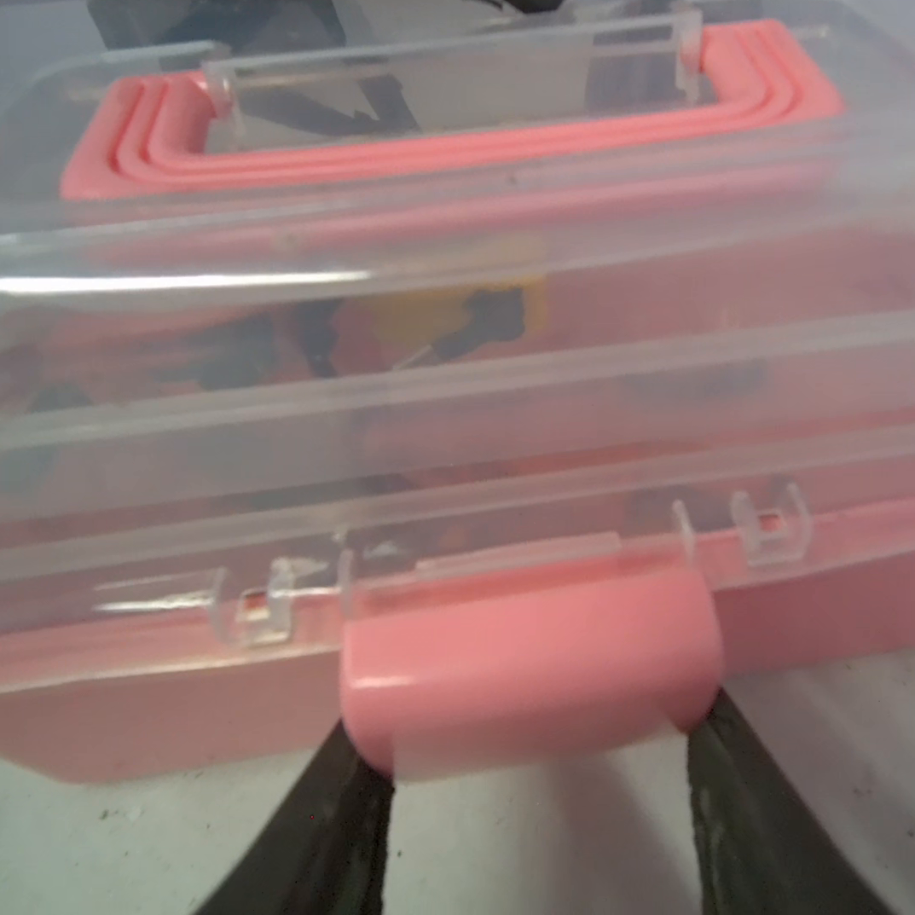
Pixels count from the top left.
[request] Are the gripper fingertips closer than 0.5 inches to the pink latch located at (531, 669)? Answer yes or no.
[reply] no
